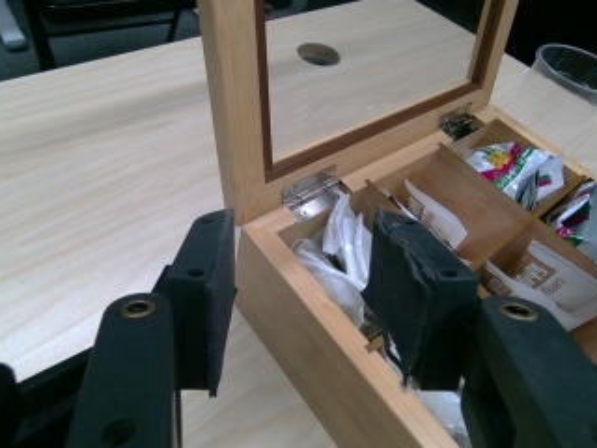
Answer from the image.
- Need to know the nearer one: the point at (234, 182) or the point at (101, 47).
- The point at (234, 182).
- How far would I have to move to get from the point at (116, 191) to the point at (51, 84) in a straight line?
- ~0.143 meters.
- Need depth of the point at (288, 280) from the camera.
- ~0.182 meters.
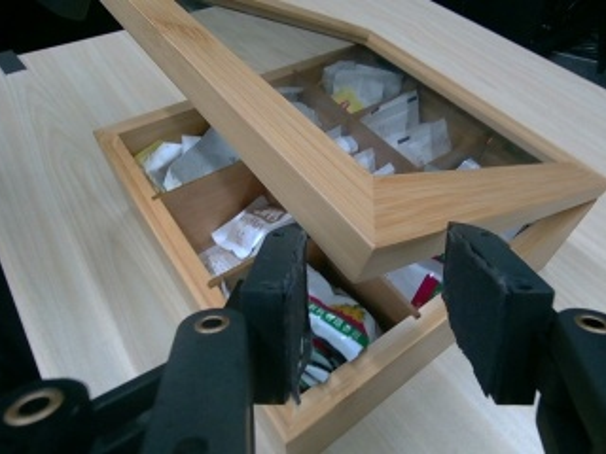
- Need to know the nearer one: the point at (156, 294) or the point at (165, 193).
- The point at (165, 193).
- How far would I have to move to get from the point at (150, 280) to the point at (559, 345) in a straight line?
- ~0.272 meters.
- Need depth of the point at (584, 29) from the camera.
- ~1.677 meters.
